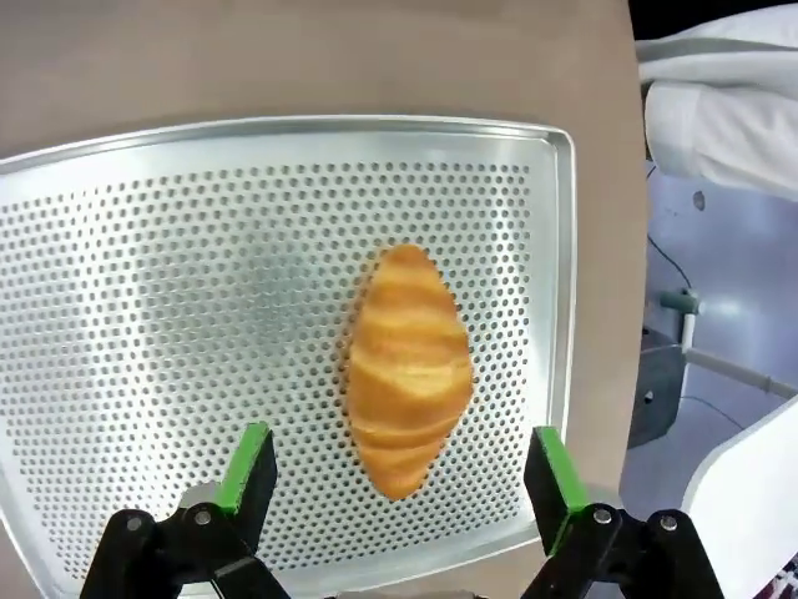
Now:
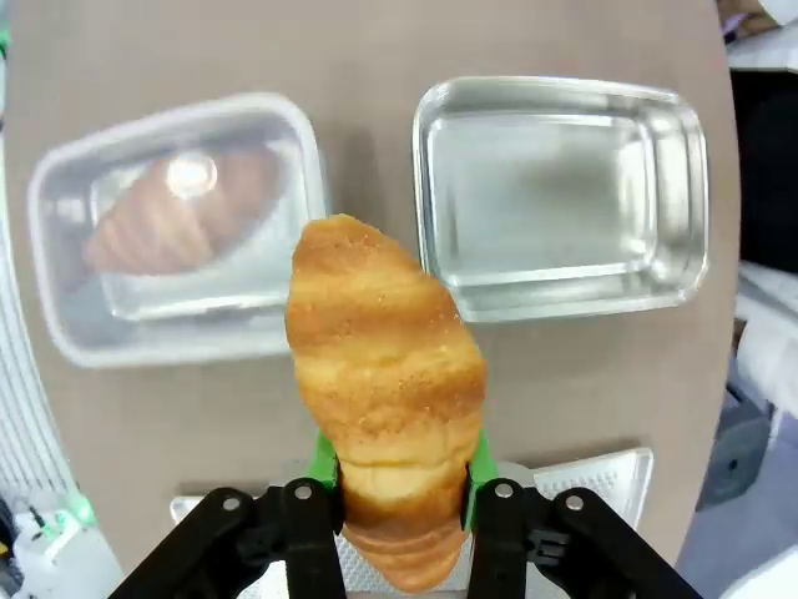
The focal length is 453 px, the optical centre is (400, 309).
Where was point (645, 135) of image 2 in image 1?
out of view
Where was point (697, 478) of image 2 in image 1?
[637, 225]
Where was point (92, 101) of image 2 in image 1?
out of view
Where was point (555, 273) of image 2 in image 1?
out of view
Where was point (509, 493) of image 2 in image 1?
on the gripper
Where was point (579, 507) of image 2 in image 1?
on the gripper
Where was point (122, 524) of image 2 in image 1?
out of view
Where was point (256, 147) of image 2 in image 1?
out of view
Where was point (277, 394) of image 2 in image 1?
[92, 17]
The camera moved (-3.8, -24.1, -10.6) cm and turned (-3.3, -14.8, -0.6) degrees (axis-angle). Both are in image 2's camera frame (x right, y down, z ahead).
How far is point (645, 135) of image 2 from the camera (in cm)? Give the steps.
Match in image 1: out of view, so can't triangulate
Depth ≈ 26.5 cm
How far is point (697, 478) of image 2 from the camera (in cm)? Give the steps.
Match in image 1: (637, 225)
Lens distortion: too large to triangulate
Depth ≈ 35.0 cm
